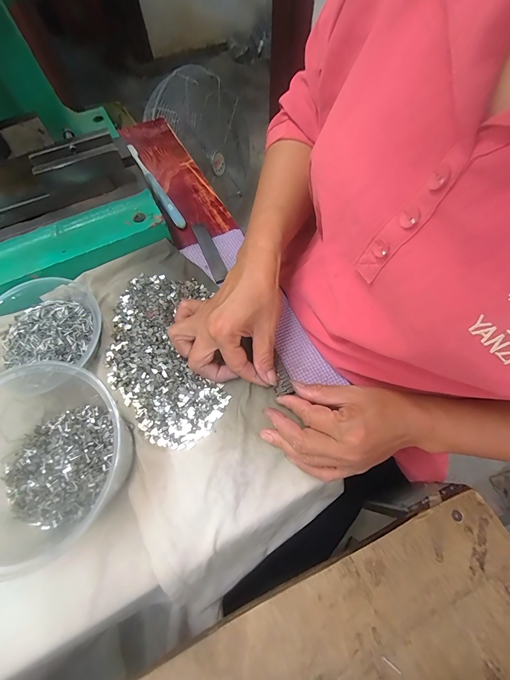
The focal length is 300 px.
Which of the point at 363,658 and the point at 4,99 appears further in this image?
the point at 4,99

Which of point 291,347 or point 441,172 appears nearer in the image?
point 441,172

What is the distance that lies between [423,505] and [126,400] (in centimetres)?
28.5

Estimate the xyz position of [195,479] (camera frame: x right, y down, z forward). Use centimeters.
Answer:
(-5.4, 12.6, 26.9)

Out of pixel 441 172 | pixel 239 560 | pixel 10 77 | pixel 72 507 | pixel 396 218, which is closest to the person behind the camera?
pixel 441 172

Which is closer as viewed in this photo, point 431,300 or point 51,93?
point 431,300

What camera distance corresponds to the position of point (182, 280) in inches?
13.95

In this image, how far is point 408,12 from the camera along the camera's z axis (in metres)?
0.162

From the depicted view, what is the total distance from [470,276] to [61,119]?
21.32 inches

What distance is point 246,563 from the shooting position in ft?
0.940

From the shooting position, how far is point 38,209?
1.066 feet

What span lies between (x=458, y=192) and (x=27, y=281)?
375 mm

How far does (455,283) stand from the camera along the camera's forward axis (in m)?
0.162

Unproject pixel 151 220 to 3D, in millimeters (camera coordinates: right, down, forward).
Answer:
(-119, -139, 344)

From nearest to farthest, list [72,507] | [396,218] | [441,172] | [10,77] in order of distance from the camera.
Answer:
[441,172] < [396,218] < [72,507] < [10,77]

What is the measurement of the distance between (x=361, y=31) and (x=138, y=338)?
314mm

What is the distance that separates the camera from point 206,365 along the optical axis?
28.6 centimetres

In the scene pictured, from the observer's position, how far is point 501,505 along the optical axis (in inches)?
33.36

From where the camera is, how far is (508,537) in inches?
8.87

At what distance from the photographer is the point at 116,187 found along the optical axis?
345 millimetres

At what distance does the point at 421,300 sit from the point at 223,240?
277 mm

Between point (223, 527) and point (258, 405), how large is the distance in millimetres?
108

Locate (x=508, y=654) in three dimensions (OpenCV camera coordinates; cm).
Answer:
(17.0, 21.2, 20.0)
